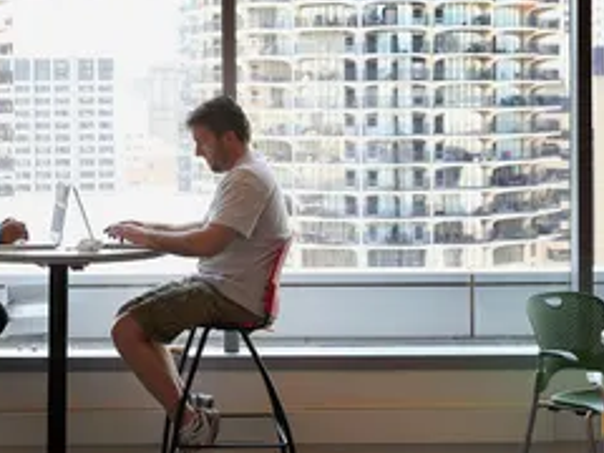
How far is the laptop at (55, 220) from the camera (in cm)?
612.9
